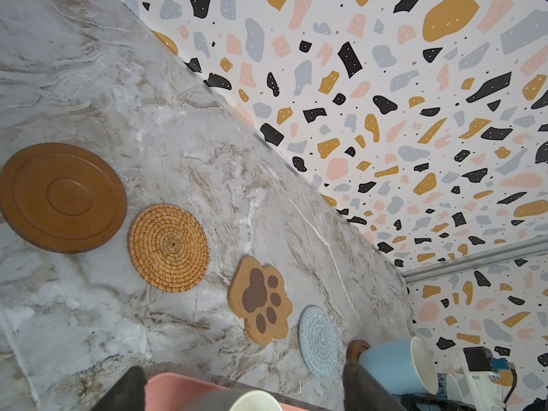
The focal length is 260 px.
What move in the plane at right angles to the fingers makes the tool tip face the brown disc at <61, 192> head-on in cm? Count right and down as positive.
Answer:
-17.8, -0.3
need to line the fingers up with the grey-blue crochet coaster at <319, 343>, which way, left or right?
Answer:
right
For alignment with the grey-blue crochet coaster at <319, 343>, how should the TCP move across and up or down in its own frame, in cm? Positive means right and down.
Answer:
13.4, 27.2
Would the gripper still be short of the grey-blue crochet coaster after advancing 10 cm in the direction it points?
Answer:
Yes.
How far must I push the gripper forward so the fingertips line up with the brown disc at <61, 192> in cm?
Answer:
19.2
